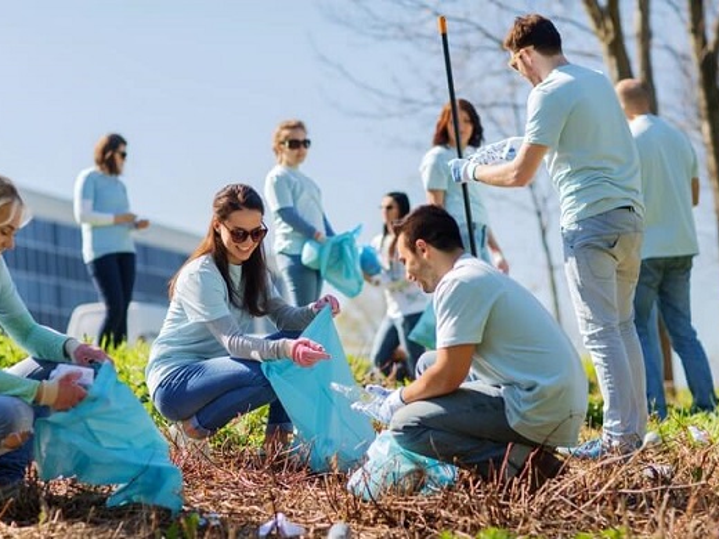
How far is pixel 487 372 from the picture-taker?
439 centimetres

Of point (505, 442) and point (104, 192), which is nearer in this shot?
point (505, 442)

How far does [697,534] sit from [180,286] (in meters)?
2.24

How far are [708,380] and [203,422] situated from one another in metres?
3.55

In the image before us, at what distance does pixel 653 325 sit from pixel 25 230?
38.6m

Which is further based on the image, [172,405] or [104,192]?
[104,192]

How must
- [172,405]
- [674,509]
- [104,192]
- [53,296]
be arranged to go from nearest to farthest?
[674,509]
[172,405]
[104,192]
[53,296]

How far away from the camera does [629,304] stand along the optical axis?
17.5 ft

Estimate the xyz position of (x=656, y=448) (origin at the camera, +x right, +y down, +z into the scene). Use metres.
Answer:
(1.15, 0.70, 4.92)

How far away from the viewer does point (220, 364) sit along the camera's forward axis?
197 inches

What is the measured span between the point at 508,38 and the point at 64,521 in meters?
2.60

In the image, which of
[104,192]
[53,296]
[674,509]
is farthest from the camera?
[53,296]

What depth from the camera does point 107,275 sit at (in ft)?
27.5

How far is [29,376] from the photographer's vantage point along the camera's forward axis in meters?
4.38

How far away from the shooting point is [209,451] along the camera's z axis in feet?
16.6

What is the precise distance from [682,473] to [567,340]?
0.73 meters

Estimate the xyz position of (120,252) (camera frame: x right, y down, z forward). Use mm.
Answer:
(-1599, -116, 8419)

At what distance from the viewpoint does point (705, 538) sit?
12.8 ft

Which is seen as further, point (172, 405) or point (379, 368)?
point (379, 368)

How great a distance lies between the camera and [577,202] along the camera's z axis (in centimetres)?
509

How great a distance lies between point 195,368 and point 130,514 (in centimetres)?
95

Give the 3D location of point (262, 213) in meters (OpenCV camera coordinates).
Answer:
(-0.39, -0.23, 5.06)

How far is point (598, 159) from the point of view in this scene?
16.7ft
